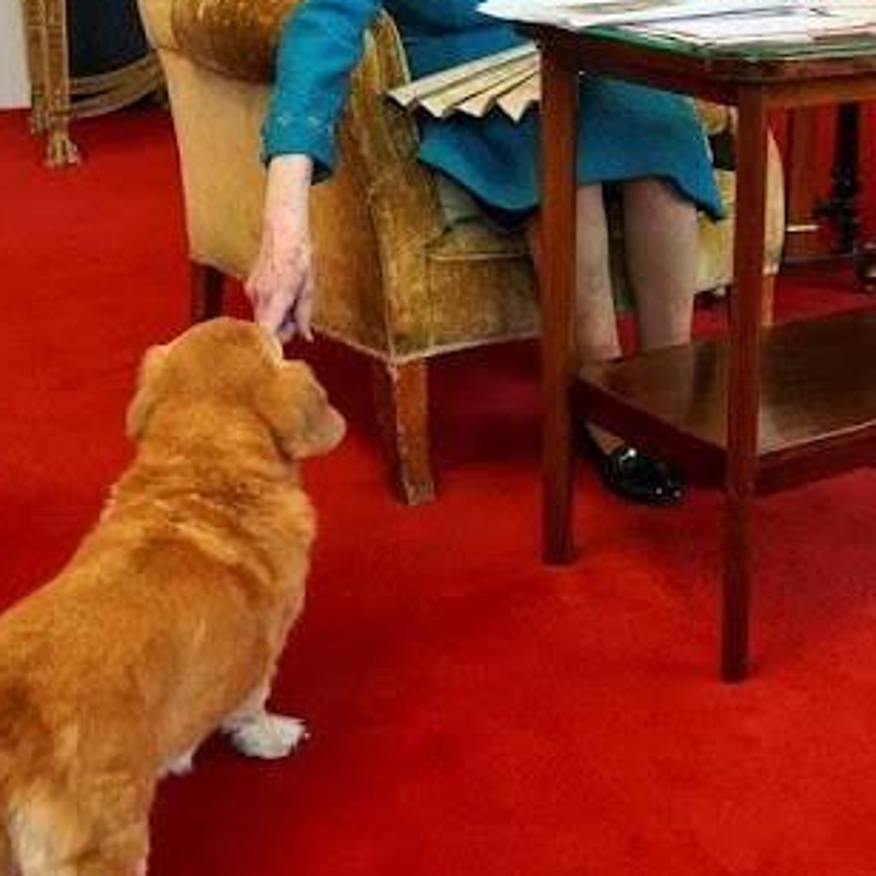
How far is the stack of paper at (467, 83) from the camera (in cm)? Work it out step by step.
Edges: (392, 101), (539, 52)
Actual size ≈ 18.7 cm
Apparent size = √((539 − 392)² + (101 − 52)²) = 155 px
Focal length ≈ 1780 px
Depth = focal length × actual size / apparent size = 1780 × 18.7 / 155 = 214.7 cm
